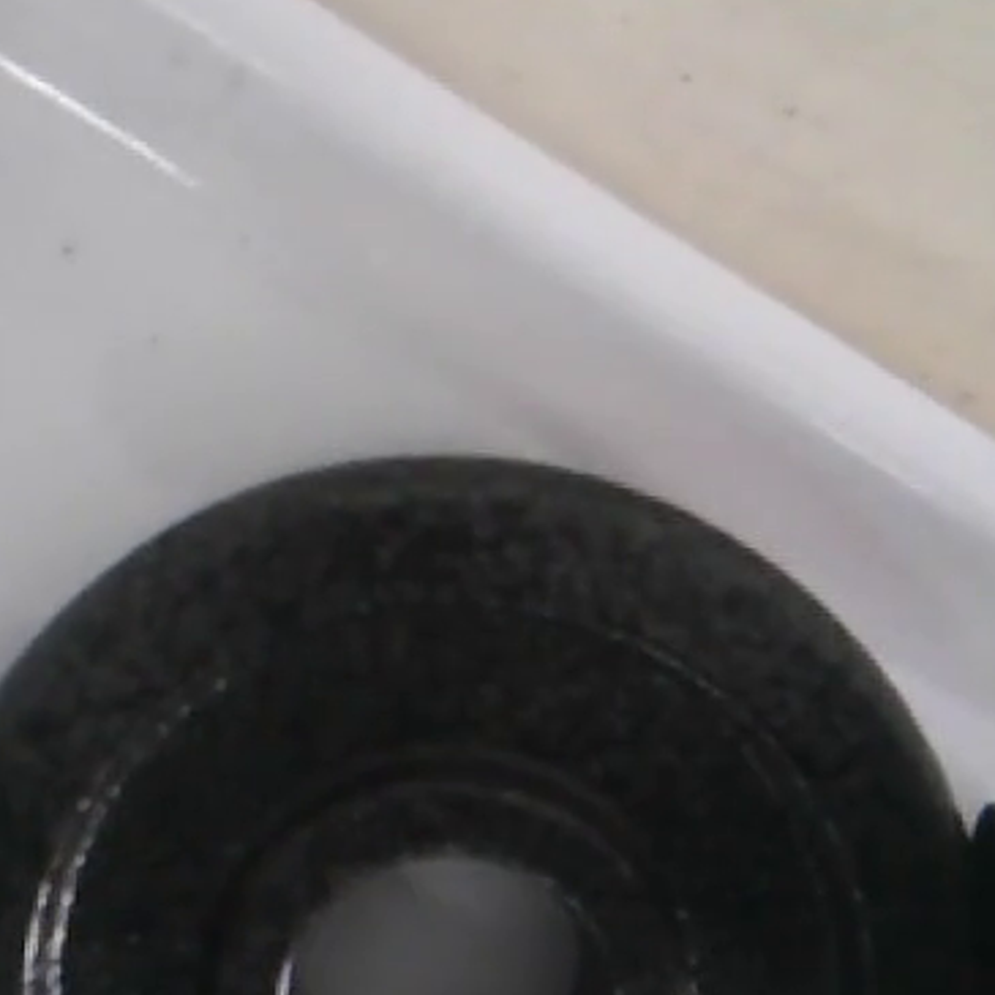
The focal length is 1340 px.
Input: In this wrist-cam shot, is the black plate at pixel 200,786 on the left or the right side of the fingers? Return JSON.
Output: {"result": "left"}
